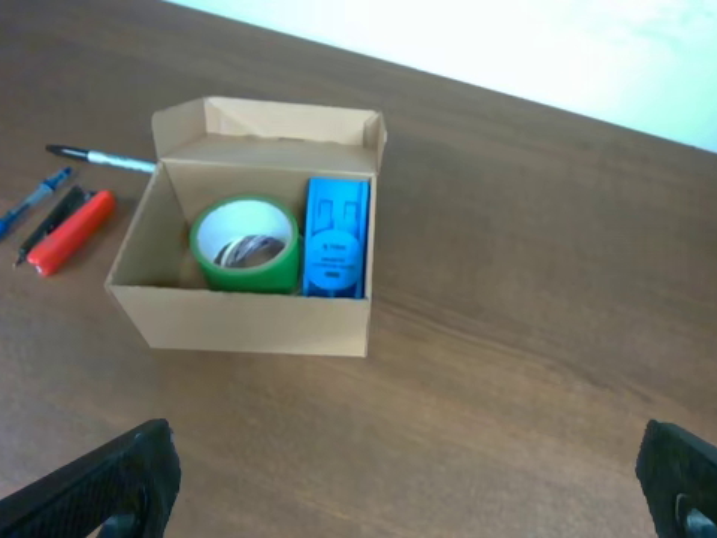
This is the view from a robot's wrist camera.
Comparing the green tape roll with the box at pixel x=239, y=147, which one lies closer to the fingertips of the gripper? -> the green tape roll
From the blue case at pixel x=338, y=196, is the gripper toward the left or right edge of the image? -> right
